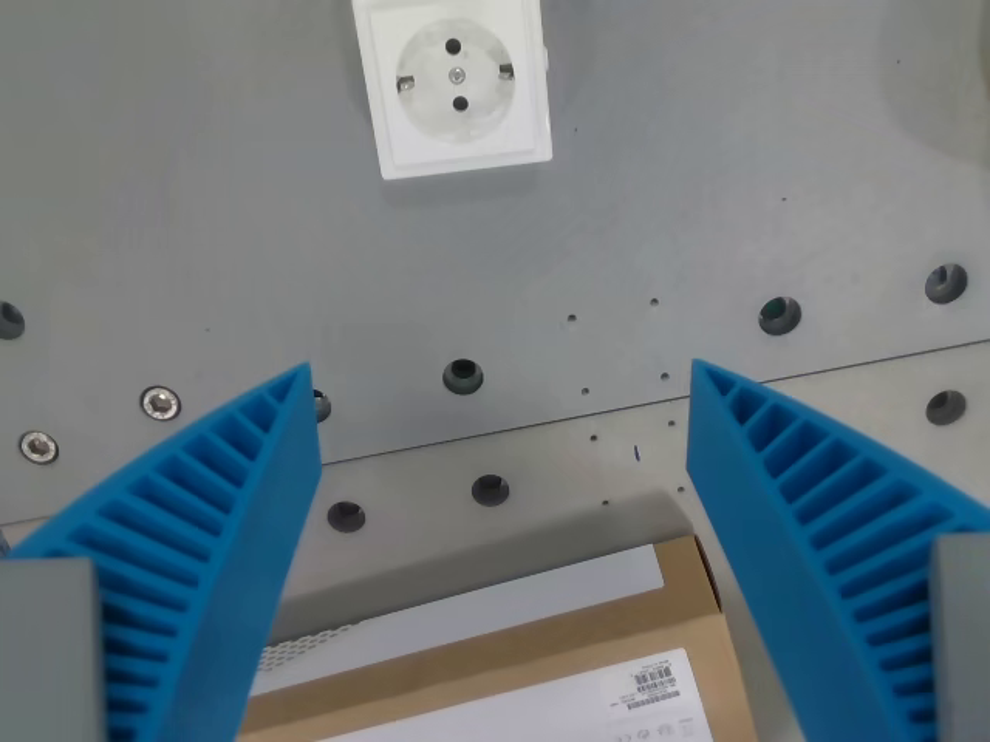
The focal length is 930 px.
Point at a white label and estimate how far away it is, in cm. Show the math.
Pixel: (652, 694)
Endpoints: (605, 703), (697, 695)
Size in pixels = √((697 − 605)² + (703 − 695)²) = 92 px
Actual size ≈ 4.0 cm
Distance = focal length × actual size / size in pixels = 930 × 4.0 / 92 = 40.4 cm
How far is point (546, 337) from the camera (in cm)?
40.9
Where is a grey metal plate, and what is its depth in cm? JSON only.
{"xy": [208, 235], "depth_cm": 38.6}
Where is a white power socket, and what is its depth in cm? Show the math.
Pixel: (455, 68)
Endpoints: (368, 90), (544, 69)
Size in pixels = √((544 − 368)² + (90 − 69)²) = 177 px
Actual size ≈ 6.0 cm
Distance = focal length × actual size / size in pixels = 930 × 6.0 / 177 = 31.5 cm
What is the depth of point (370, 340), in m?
0.408
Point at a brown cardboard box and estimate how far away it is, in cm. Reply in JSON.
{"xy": [675, 617], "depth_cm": 40.4}
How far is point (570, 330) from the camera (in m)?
0.408
